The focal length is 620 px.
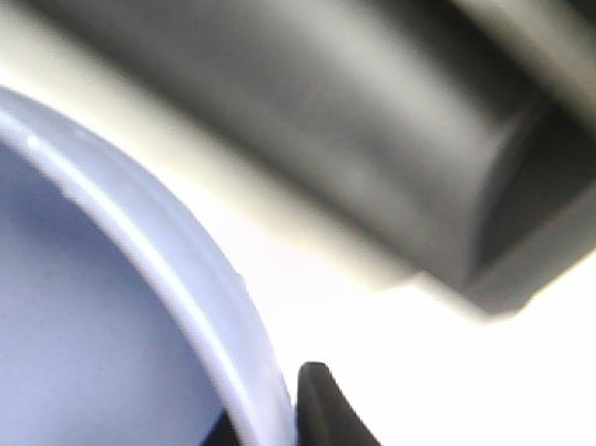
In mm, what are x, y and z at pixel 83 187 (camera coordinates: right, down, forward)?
(-34, -6, 100)

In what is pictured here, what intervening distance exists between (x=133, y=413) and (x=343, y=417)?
0.09m

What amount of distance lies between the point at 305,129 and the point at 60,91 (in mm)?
133

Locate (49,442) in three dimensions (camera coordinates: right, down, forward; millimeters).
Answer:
(-66, 59, 165)

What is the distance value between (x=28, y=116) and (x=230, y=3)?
0.629 ft

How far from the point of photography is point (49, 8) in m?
0.24

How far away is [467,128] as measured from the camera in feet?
1.10

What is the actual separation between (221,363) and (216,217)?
0.949 ft

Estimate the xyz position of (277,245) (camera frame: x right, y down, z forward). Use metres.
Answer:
(-0.013, 0.014, 0.394)

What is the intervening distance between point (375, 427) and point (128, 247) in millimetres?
376

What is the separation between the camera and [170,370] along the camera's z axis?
6.18 inches

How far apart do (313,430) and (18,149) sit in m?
0.07

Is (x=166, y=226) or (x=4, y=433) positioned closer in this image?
(x=166, y=226)

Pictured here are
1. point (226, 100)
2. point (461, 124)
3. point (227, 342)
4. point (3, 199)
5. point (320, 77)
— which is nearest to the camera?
point (227, 342)

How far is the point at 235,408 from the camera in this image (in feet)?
0.30

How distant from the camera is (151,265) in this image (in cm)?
9.7

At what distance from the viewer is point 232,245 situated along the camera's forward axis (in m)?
0.39

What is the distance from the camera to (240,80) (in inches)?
11.28

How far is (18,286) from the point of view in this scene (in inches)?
6.45

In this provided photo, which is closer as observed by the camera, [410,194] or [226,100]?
[226,100]

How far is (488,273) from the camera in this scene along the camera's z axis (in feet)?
1.03

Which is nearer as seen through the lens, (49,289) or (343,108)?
(49,289)

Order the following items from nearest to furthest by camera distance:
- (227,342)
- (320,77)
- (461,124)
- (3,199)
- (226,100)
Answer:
(227,342), (3,199), (226,100), (320,77), (461,124)
